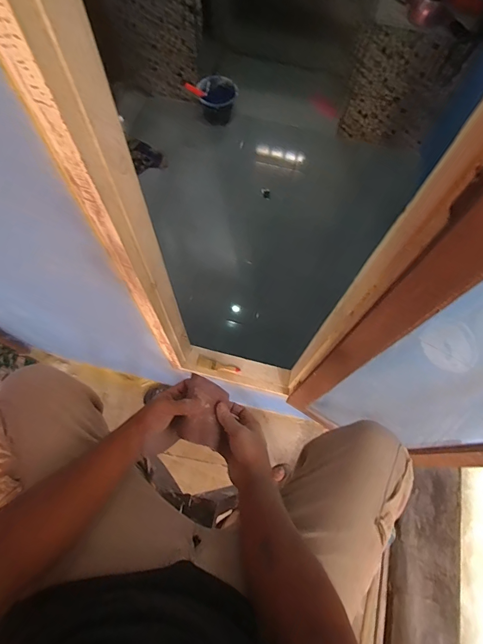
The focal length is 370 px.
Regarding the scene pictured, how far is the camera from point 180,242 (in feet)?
8.44

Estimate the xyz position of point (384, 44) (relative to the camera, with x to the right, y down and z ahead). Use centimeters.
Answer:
(80.3, -155.5, 207.5)

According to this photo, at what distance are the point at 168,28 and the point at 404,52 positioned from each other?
139.5 cm

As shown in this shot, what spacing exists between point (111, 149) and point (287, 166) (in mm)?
2184

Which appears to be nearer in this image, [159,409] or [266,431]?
[159,409]

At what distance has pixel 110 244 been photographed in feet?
2.27

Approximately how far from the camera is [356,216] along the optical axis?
6.885ft

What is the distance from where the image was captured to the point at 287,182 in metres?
2.46

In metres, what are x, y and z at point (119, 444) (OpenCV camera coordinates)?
(-0.176, 0.176, 0.531)

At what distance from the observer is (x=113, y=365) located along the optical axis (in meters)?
1.71

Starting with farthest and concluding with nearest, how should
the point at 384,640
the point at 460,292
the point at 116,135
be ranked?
the point at 384,640 > the point at 116,135 > the point at 460,292

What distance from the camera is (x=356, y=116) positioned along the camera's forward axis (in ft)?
7.93

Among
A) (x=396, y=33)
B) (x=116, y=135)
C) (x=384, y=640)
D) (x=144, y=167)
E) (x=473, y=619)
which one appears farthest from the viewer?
(x=144, y=167)

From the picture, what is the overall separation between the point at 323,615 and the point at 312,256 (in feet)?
6.81

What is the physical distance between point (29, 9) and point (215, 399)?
51.7 centimetres

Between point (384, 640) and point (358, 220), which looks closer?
point (384, 640)

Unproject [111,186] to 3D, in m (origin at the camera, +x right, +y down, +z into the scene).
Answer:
(-0.201, -0.209, 0.572)

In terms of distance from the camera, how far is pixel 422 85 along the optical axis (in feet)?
7.24

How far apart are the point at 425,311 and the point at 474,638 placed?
1.42 m

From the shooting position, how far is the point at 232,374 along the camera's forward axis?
1518 millimetres

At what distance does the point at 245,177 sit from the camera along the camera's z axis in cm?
252.3

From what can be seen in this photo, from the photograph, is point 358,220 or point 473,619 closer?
point 473,619
